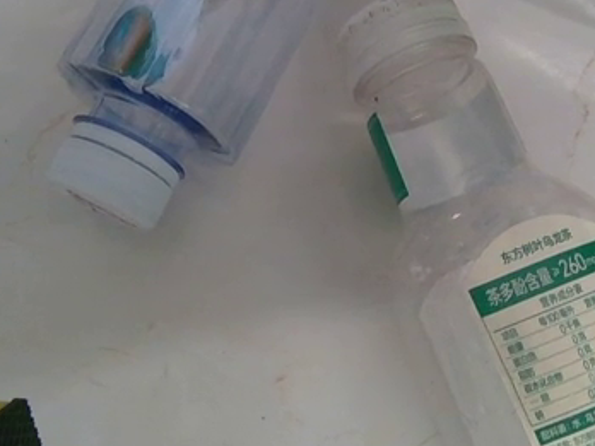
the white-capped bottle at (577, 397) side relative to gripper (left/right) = right
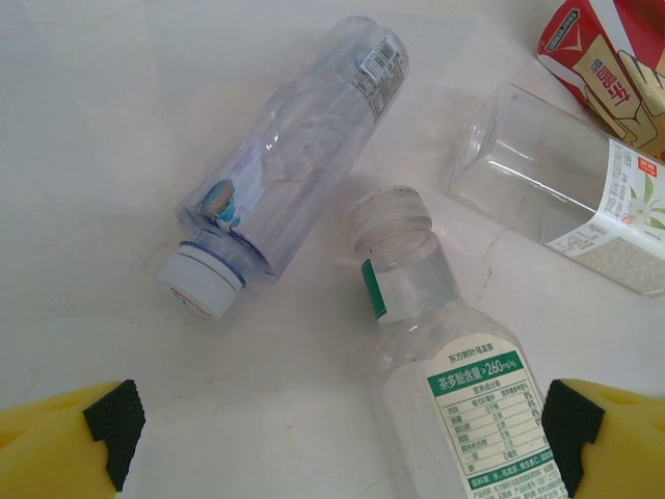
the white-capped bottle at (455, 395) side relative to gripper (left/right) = right
